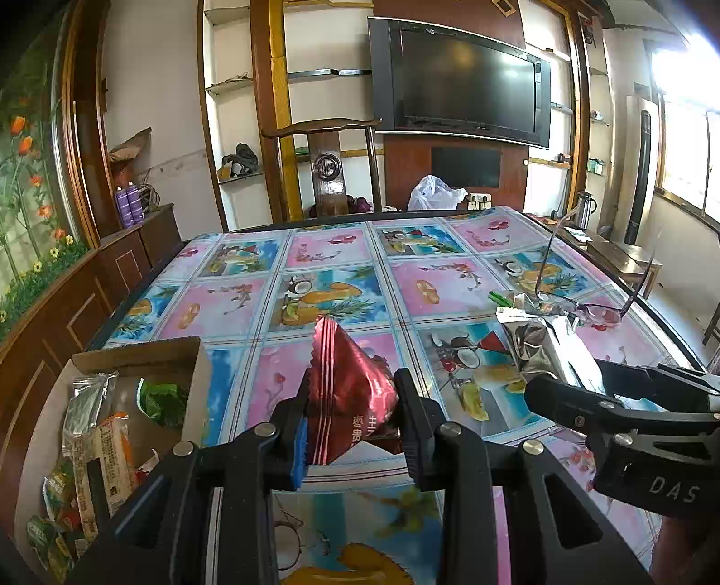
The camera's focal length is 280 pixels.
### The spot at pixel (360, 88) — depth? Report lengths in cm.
122.4 cm.

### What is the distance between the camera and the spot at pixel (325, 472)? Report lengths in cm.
15.5 cm.

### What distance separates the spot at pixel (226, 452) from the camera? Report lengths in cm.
6.8 cm.

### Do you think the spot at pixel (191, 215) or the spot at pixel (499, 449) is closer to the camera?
The spot at pixel (499, 449).

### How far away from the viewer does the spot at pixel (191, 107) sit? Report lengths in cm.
108.3 cm.

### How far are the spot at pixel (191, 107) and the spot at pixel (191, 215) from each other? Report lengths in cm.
66.0 cm.

